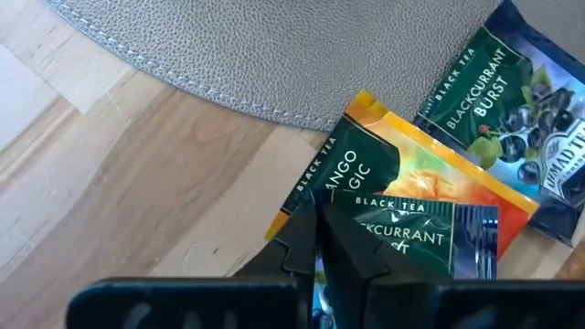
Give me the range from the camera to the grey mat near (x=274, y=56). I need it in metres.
0.109
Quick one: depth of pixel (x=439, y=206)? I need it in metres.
0.103
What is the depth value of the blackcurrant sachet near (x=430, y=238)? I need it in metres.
0.102
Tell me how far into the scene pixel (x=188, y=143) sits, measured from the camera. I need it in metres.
0.106
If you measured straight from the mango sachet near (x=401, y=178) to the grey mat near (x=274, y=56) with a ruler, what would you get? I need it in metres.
0.064
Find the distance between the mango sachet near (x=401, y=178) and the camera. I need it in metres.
0.106
